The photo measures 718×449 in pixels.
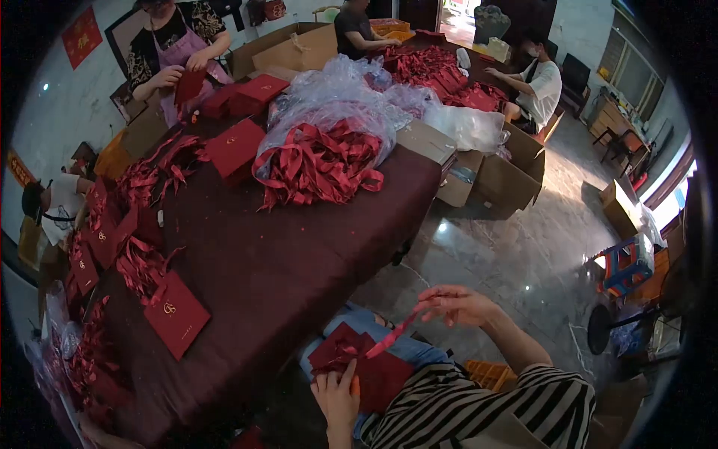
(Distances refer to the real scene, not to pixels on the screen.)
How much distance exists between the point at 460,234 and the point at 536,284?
63.7cm

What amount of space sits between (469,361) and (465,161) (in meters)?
0.992

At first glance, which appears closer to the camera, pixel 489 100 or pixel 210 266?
pixel 210 266

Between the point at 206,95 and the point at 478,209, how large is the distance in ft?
5.314

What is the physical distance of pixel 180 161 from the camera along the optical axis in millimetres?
537

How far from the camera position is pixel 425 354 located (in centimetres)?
48.3

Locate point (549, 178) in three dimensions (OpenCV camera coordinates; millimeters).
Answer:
(1760, -446, 1445)

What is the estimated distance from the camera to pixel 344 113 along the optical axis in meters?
0.461

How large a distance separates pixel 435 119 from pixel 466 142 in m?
0.158

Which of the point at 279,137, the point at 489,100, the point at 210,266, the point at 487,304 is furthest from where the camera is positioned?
the point at 489,100

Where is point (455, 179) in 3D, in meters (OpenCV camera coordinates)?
(0.396, -0.191, 0.807)

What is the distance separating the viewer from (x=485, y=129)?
29.19 inches

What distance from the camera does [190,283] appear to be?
0.386 metres

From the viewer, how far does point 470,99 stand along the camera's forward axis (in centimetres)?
88.6

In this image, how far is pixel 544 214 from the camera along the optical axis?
1291 mm

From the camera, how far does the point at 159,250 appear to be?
1.322ft

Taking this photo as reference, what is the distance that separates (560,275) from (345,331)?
5.251 ft

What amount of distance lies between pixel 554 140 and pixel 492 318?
251.3cm

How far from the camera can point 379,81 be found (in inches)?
39.39

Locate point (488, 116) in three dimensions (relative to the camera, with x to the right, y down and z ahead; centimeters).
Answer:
(53.2, -43.7, 70.4)

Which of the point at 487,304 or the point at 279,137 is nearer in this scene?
the point at 487,304

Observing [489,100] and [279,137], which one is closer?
[279,137]

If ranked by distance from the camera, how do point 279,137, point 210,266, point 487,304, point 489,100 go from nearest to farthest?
point 487,304 → point 210,266 → point 279,137 → point 489,100
